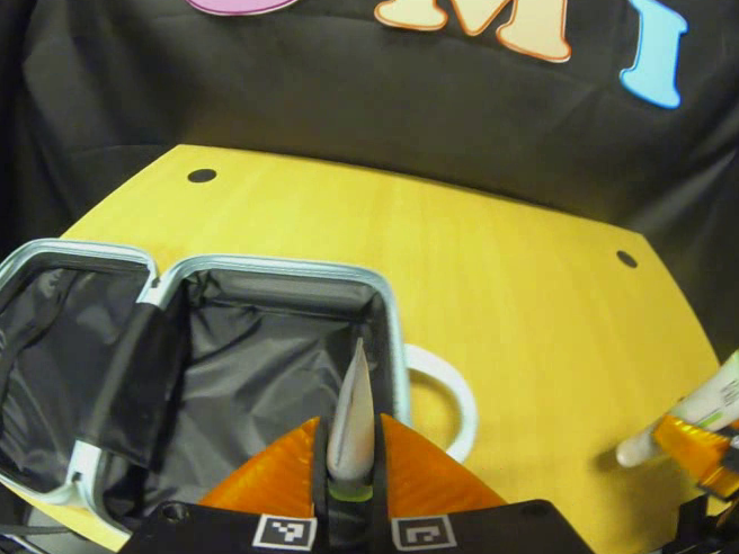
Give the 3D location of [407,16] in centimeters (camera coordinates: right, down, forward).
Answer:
(6.6, -46.7, 42.7)

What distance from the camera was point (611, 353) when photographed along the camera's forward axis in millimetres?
405

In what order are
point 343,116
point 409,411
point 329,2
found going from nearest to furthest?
point 409,411
point 329,2
point 343,116

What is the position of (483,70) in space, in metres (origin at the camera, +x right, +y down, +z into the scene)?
(0.196, -0.391, 0.490)

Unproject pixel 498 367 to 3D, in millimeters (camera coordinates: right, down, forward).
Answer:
(143, 114, 370)

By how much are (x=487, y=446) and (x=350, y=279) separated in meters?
0.229

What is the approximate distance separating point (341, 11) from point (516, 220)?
517mm

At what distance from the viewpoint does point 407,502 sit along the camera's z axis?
7.8 cm

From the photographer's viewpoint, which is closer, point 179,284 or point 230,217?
point 179,284

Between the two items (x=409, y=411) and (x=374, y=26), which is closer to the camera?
(x=409, y=411)

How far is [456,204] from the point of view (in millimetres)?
628

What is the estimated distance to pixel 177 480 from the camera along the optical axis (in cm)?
21.7

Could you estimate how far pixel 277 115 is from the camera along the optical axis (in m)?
0.589

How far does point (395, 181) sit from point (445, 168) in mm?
101

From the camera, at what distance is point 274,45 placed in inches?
18.77

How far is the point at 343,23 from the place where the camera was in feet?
1.451

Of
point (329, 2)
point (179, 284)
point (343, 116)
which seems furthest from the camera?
point (343, 116)

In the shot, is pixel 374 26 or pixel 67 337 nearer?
pixel 67 337

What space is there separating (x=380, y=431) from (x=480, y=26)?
63.2cm

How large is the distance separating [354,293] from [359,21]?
0.487m

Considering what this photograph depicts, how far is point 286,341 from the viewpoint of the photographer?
342 mm

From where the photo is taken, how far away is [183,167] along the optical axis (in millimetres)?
606

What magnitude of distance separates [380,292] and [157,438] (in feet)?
0.836
